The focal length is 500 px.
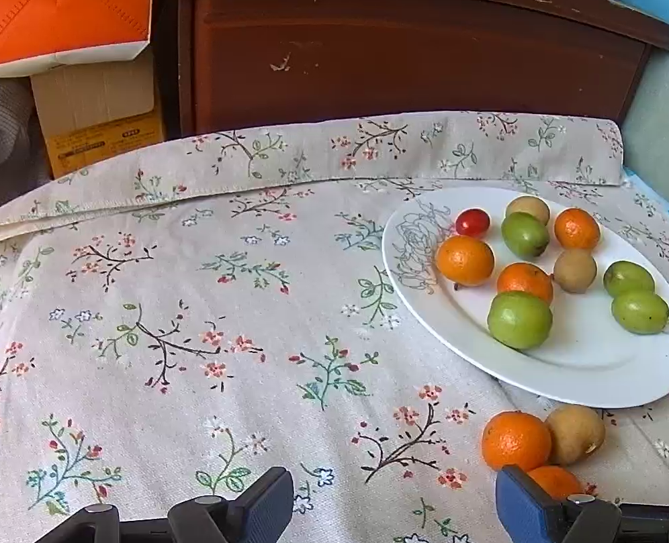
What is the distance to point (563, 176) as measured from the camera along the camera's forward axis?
0.431 metres

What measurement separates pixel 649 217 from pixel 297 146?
0.327 metres

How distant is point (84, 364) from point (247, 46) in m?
0.241

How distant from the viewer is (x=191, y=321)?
9.87 inches

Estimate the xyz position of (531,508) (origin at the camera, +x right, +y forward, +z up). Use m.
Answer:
(0.045, 0.098, -0.053)

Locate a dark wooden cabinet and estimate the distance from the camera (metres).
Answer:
(417, 54), 0.372 metres

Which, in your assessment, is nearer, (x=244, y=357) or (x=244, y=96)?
(x=244, y=357)

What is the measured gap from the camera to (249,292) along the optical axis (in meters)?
0.268

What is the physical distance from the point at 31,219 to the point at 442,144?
0.313 m

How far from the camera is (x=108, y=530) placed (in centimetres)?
8.0

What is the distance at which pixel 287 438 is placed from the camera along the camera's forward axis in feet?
0.664

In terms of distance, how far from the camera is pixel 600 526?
0.077 m

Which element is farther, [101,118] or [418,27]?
[101,118]

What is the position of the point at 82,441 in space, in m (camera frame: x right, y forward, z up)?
(-0.113, 0.191, -0.069)

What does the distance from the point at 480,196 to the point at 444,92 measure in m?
0.111

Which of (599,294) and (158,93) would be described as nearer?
(599,294)

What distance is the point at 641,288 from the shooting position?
269mm

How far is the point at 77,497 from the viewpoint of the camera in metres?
0.170
